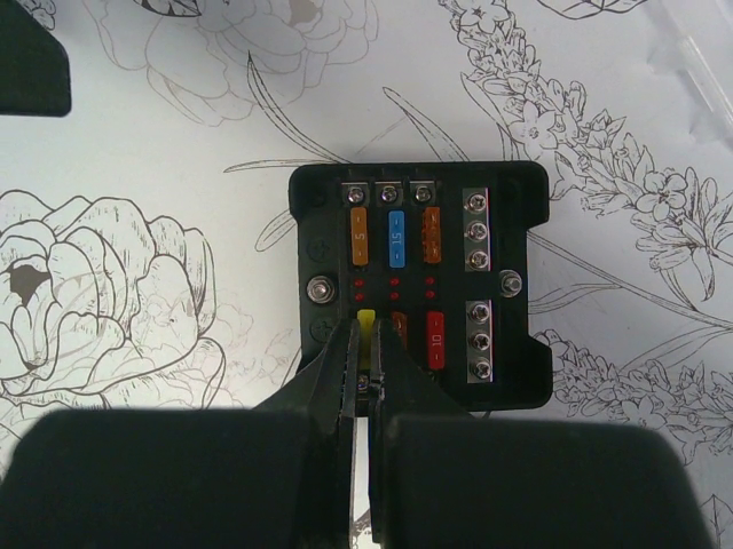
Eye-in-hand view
Along the camera's viewing axis, pixel (585,203) is 187 millimeters out.
Measured point to point, pixel (142,507) and pixel (103,424) are 7 millimeters apart.
The 3D distance between pixel (118,333) and pixel (540,20) comes to 215 millimeters.
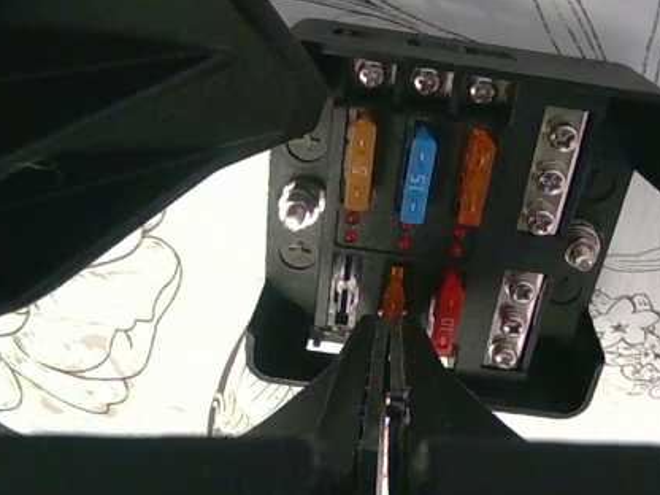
Along the camera's viewing axis, pixel (132,29) is 87 millimeters out.
Measured point to point, pixel (590,343) and pixel (310,42) are 99 millimeters apart.
The 3D distance between pixel (318,219) and pixel (132,29) comes to 69 millimeters.
